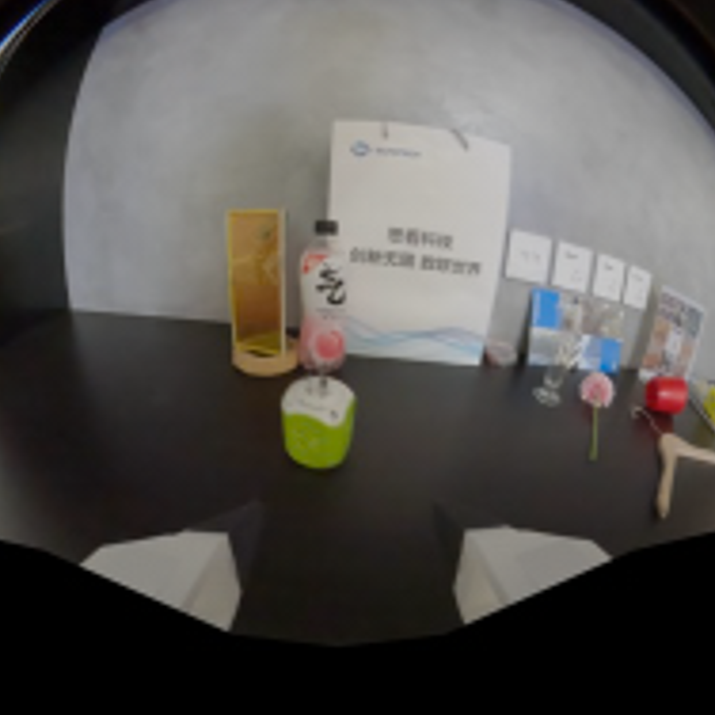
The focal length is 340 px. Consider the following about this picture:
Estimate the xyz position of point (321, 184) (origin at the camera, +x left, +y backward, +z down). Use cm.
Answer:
(5.8, -50.7, -29.3)

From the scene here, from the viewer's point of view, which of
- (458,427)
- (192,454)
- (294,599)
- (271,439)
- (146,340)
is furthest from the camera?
(146,340)

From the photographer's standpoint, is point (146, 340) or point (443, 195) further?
point (146, 340)

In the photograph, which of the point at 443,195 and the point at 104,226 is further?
the point at 104,226

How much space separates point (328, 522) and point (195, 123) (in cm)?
68.6

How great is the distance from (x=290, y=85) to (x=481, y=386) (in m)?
0.600

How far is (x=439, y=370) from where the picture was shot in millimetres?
498

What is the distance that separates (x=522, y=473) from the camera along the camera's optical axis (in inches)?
11.89

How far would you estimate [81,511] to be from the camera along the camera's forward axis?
192 mm

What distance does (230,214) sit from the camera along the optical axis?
0.388 meters

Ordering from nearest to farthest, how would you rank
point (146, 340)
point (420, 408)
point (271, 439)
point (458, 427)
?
point (271, 439)
point (458, 427)
point (420, 408)
point (146, 340)

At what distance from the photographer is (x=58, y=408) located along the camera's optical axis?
12.02 inches

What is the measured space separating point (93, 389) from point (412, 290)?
49.0 cm

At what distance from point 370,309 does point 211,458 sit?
12.07 inches

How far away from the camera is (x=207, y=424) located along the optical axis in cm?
33.9

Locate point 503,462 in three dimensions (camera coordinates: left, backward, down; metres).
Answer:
(-0.157, -0.318, 0.112)

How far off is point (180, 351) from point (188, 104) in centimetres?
49.7

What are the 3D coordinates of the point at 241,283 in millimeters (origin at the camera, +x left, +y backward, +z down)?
(158, -429, -102)

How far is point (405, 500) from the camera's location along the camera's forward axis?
0.272m

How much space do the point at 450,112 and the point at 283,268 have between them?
394mm

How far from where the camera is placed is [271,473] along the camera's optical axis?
11.31 inches

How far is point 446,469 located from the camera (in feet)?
1.012

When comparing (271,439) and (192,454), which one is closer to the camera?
(192,454)
